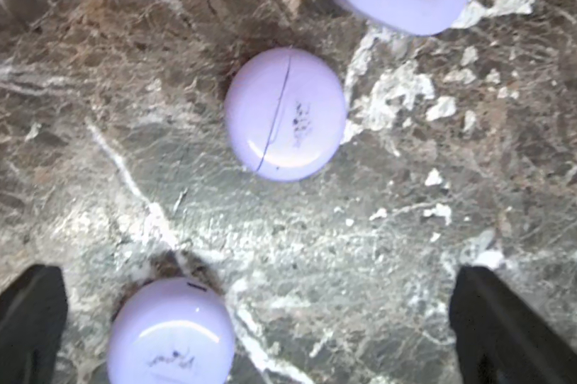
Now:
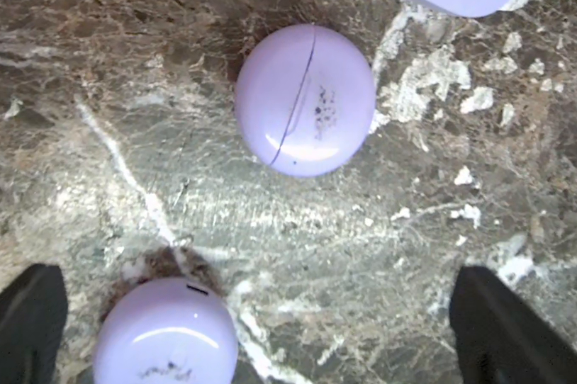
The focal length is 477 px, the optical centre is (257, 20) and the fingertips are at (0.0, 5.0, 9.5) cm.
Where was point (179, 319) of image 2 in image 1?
[181, 313]
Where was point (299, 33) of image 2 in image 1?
[277, 55]
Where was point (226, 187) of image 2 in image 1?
[220, 194]
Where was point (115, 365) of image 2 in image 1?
[125, 357]
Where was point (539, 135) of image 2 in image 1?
[499, 138]
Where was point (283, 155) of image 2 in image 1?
[266, 163]
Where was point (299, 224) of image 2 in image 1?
[287, 226]
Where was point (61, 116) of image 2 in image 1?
[74, 136]
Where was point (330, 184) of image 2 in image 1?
[313, 189]
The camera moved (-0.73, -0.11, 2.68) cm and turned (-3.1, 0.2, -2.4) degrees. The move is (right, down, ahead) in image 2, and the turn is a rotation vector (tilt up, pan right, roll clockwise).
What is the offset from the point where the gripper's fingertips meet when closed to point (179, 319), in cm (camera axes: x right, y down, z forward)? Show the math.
In image 1: (181, 313)
Lens distortion: small
Without the rotation = (181, 313) rotated by (3.1, -0.2, 2.4) degrees = (170, 275)
Shift in y = 275 - 319 = -44 px
Pixels from centre = 275 - 20 = 255 px
Depth = (focal length * move down - pixels from centre * move ahead) / shift = (477 * (-0.11) - 255 * 2.68) / (-44) = (-52.47 - 683.4) / (-44) = -735.87 / (-44) = 16.7 cm
Right of the camera: about -2.7 cm
Down from the camera: about 9.8 cm
From the fingertips = (right, down, depth) - fingertips = (-2.7, 9.8, 16.7) - (0.0, 5.0, 9.5) = (-2.7, 4.8, 7.2) cm
Is that point where the fingertips would close? no
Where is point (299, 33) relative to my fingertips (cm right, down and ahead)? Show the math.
In image 1: (277, 55)
Lens distortion: small
Without the rotation = (277, 55) rotated by (3.1, -0.2, 2.4) degrees = (274, 30)
Shift in x = 274 - 299 = -25 px
Pixels from centre = 274 - 257 = 17 px
Depth = (focal length * move right - pixels from centre * move ahead) / shift = (477 * (-0.73) - 17 * 2.68) / (-25) = (-348.21 - 45.56) / (-25) = -393.77 / (-25) = 15.8 cm
Right of the camera = (x - centre x) * depth / focal length = (299 - 257) * 15.8 / 477 = 1.4 cm
Down from the camera = (y - centre y) * depth / focal length = (33 - 20) * 15.8 / 477 = 0.4 cm
From the fingertips = (right, down, depth) - fingertips = (1.4, 0.4, 15.8) - (0.0, 5.0, 9.5) = (1.4, -4.6, 6.3) cm
Is that point where the fingertips would close? no
